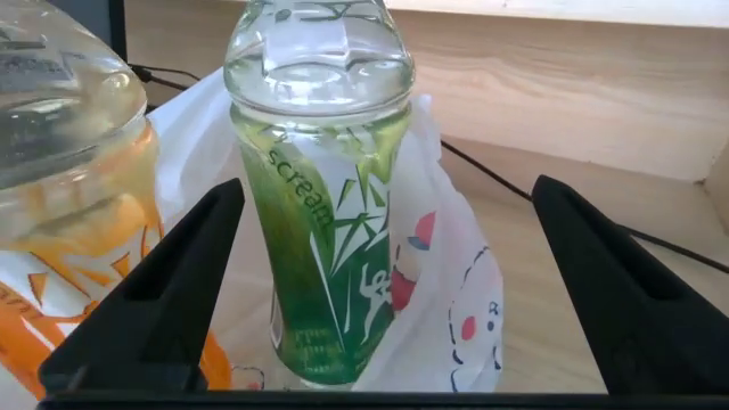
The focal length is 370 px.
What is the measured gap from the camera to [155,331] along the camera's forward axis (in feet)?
0.225

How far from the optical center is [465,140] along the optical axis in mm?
495

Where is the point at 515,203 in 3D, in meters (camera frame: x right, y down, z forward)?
(0.155, -0.004, 0.382)

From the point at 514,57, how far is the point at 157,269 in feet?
1.445

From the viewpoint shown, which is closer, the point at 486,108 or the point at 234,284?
the point at 234,284

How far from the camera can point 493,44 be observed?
42.2 centimetres

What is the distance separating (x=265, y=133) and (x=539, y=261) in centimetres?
26.8

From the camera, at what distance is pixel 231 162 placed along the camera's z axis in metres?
0.264

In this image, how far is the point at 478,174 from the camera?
42.7 centimetres

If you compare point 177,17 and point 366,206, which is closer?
point 366,206

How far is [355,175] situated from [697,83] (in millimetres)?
407

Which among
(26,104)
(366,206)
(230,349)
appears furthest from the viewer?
(230,349)

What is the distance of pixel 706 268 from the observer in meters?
0.313

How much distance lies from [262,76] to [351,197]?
5.0 cm

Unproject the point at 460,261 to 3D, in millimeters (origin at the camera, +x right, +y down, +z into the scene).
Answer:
(51, 29, 197)

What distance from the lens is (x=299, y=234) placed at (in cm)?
14.0

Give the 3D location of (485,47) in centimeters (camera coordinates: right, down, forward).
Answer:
(14.0, -18.5, 42.7)

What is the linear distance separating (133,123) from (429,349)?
0.492 ft

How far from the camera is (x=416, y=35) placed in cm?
45.3

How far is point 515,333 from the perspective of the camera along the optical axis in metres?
0.252

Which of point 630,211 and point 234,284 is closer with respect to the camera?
point 234,284

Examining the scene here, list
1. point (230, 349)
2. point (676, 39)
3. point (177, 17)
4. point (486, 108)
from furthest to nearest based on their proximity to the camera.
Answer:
point (177, 17)
point (486, 108)
point (676, 39)
point (230, 349)

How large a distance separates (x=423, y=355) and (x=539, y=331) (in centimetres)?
12.3
